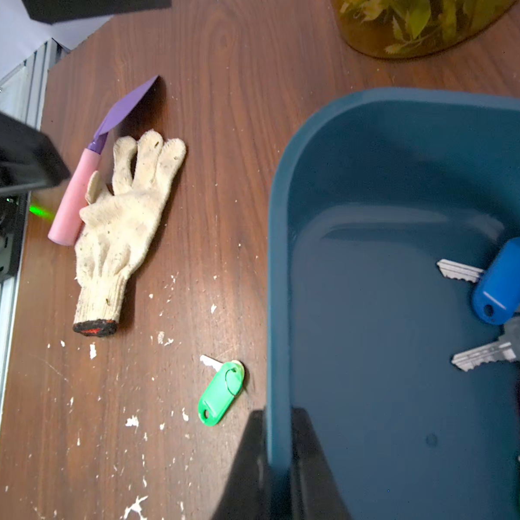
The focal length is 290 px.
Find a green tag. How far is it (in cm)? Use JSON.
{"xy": [224, 387], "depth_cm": 20.8}
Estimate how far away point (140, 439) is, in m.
0.234
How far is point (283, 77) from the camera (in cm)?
26.3
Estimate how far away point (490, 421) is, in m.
0.146
